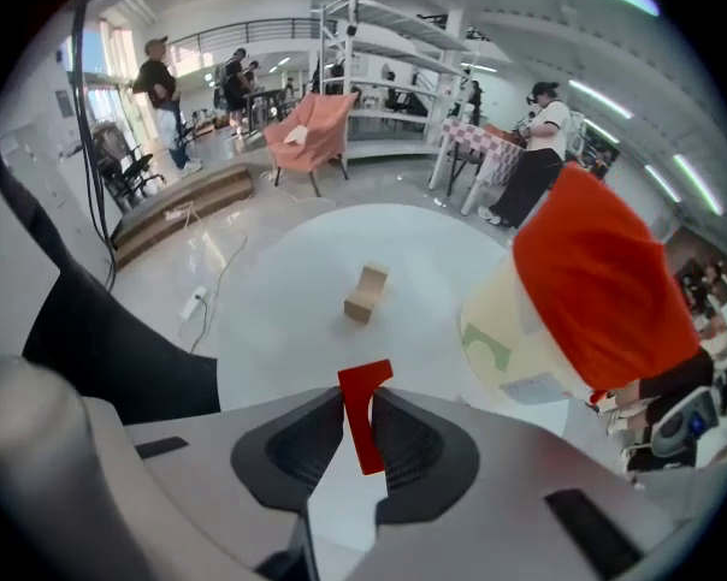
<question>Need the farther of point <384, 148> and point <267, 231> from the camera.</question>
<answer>Point <384, 148> is farther.</answer>
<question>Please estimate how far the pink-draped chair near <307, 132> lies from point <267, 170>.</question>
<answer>They're about 3 ft apart.</answer>
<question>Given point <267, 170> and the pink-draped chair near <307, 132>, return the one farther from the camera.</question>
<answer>That's point <267, 170>.</answer>
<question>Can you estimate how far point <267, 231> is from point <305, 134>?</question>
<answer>Close to 3 ft.</answer>
